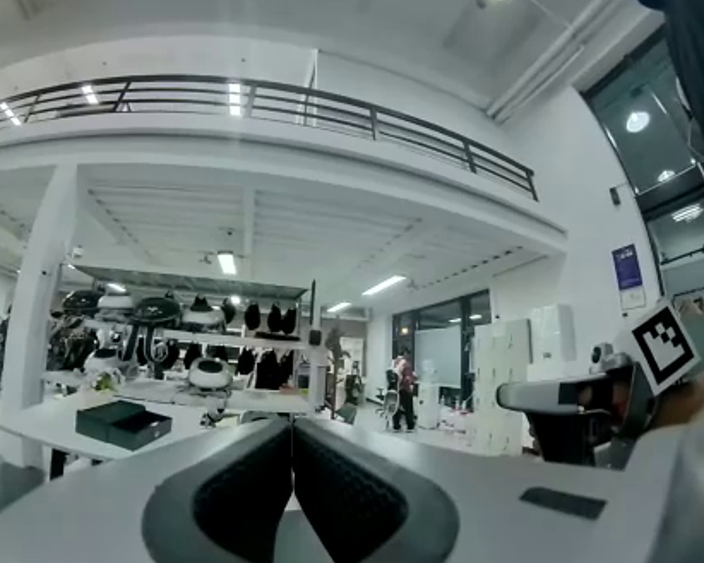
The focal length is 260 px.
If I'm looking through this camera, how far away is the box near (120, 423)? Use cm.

Roughly 55.2 cm from the viewpoint.

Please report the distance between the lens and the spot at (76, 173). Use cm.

Estimated at 120.3 cm.

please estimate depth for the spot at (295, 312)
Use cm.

Roughly 226.9 cm from the viewpoint.

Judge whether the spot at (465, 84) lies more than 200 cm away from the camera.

Yep

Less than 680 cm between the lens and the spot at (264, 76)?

Yep

